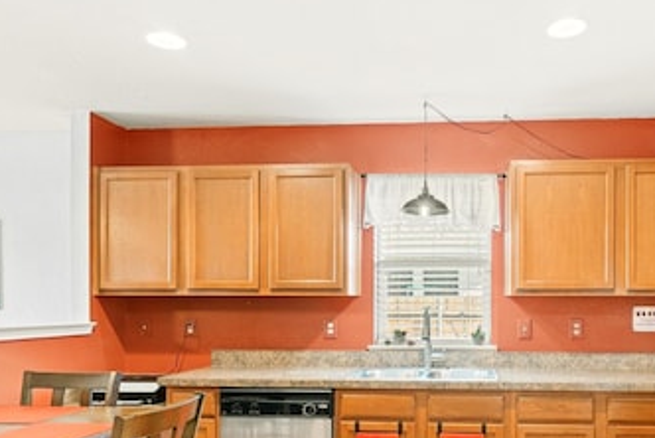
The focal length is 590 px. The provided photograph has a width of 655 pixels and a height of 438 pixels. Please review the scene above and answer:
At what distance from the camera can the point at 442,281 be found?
12.5 ft

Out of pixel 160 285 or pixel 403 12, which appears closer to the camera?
pixel 403 12

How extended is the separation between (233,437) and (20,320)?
223 cm

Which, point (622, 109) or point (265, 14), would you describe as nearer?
point (265, 14)

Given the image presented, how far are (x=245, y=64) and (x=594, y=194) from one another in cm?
203

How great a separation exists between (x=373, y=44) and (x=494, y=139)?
1.31m

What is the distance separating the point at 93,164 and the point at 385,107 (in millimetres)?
1864

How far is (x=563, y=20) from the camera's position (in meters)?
2.48

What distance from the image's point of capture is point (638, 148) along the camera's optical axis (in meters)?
3.57

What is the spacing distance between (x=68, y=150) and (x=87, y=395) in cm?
282

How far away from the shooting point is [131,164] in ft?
14.4

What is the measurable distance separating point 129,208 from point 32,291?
1332mm

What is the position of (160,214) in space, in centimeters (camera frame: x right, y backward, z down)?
(-99, -390, 0)

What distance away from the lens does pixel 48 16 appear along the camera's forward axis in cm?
285

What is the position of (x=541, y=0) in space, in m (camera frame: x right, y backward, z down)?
(0.85, -2.34, -0.85)

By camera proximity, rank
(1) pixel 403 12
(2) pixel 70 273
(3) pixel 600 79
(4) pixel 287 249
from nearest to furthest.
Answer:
(1) pixel 403 12 < (3) pixel 600 79 < (4) pixel 287 249 < (2) pixel 70 273

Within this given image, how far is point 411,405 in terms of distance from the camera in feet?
10.0

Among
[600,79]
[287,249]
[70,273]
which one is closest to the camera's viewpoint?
[600,79]

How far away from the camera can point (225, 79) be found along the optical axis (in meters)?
3.43

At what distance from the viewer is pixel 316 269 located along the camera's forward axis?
11.9ft

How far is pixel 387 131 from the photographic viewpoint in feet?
13.1

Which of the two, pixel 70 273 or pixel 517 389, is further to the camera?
pixel 70 273

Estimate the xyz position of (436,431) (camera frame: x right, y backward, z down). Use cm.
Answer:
(59, -300, 114)
